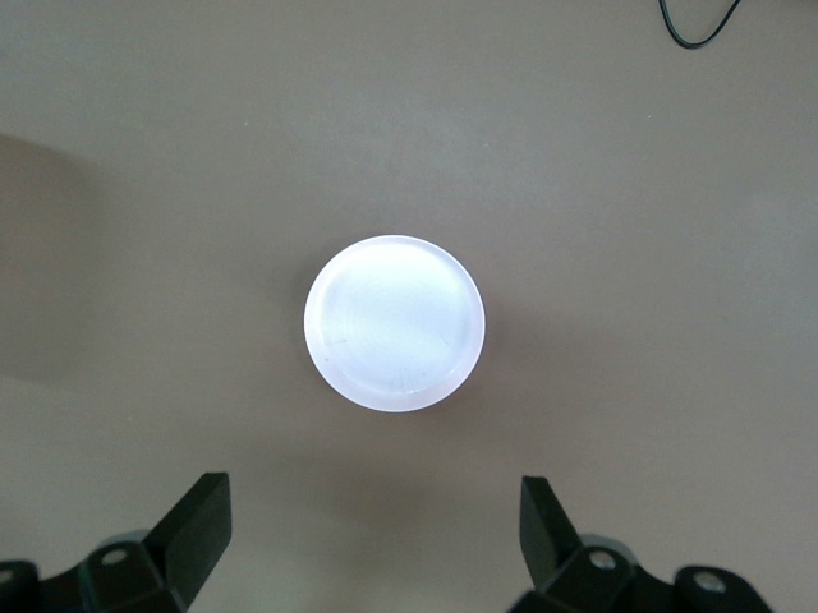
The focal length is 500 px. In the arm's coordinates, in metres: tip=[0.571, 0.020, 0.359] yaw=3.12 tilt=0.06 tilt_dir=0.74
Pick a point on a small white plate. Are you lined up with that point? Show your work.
Small white plate: at (393, 313)
Where the gripper would land: (412, 312)
Offset right in the picture ≈ -0.020 m
Offset up in the picture ≈ -0.001 m
Picture right, in the arm's axes = (cos(yaw), sin(yaw)) = (cos(3.12), sin(3.12)) = (-1.000, 0.022)
Picture up, in the arm's axes = (-sin(yaw), cos(yaw)) = (-0.022, -1.000)
Move = offset right × picture right + offset up × picture up = -0.020 × (-1.000, 0.022) + (-0.001) × (-0.022, -1.000) = (0.020, 0.001) m
Goal = tip + move = (0.571, 0.020) + (0.020, 0.001) = (0.591, 0.021) m
Length of the move = √(0.020² + 0.001²) = 0.02002 m
Lined up (within 0.02 m)? 0.02002 ≥ 0.02, so no
